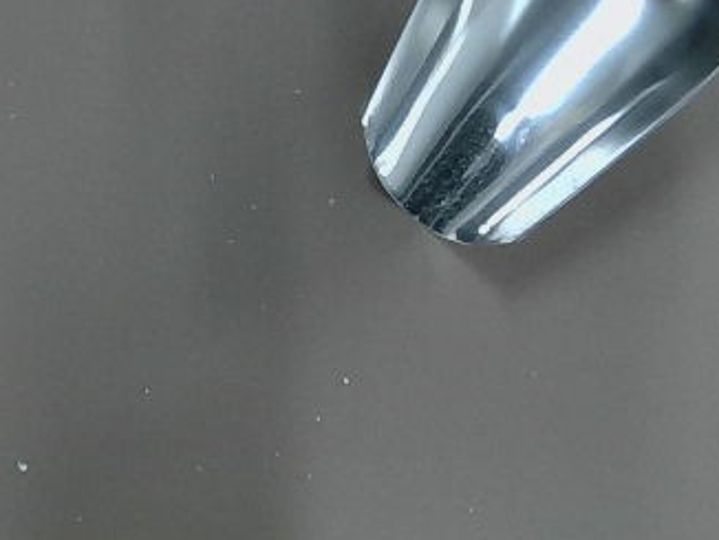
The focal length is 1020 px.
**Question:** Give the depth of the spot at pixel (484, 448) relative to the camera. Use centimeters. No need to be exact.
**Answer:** approximately 35 centimeters

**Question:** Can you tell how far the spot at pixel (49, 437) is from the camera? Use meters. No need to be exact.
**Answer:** approximately 0.36 meters

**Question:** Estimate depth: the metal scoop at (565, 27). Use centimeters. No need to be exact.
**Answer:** approximately 34 centimeters

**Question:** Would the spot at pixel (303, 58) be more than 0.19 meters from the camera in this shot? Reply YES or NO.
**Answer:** YES

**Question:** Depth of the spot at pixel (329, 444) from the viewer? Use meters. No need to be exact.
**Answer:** approximately 0.36 meters

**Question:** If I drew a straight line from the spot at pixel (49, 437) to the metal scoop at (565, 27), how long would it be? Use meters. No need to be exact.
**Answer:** approximately 0.23 meters

